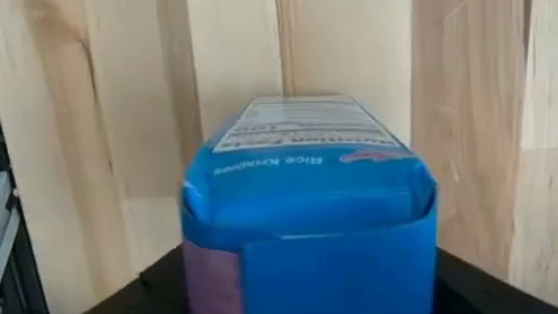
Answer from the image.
### Who's closer to the camera, the blue cereal box near [309, 276] or the tabletop near [339, 24]?
The blue cereal box.

### Who's closer to the camera, pixel [137, 168] or pixel [234, 271]?
Pixel [234, 271].

### From the camera, how far is pixel [470, 238]?
192 mm.

### I'd like the distance from the camera to pixel [473, 174].
184 mm.

### Estimate depth: pixel [103, 175].
194 mm.

